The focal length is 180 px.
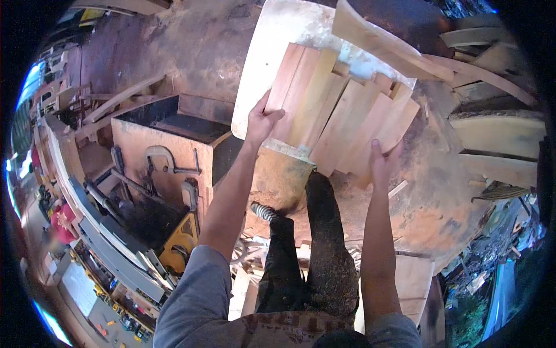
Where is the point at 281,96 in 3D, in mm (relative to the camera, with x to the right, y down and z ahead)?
(4, -220, 420)

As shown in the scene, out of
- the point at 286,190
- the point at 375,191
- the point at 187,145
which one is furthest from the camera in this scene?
the point at 286,190

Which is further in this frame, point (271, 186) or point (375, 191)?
point (271, 186)

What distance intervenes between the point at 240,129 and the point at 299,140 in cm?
21.9

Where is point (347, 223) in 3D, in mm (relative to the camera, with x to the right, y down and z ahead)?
(511, 315, 1260)

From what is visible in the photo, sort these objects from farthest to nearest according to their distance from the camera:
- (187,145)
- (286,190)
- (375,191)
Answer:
(286,190) → (187,145) → (375,191)

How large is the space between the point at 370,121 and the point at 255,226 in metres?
1.306

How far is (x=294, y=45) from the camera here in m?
0.339

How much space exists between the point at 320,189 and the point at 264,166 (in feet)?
1.599

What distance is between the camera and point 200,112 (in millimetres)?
1029

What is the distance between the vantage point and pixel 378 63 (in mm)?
371

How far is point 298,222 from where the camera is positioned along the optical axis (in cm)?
140.4

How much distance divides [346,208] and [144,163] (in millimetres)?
1253

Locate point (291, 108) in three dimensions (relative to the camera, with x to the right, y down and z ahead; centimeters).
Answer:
(2.9, -19.1, 43.5)

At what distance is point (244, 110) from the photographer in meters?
0.535

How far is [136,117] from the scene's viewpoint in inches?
27.32

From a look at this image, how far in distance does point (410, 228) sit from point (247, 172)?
1.468 metres

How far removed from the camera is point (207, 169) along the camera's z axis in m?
0.524

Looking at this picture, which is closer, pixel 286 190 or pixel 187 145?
pixel 187 145

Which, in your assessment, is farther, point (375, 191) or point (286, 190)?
point (286, 190)

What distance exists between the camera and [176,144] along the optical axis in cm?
50.2

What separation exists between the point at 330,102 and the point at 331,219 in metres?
0.450

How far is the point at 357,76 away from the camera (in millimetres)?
394
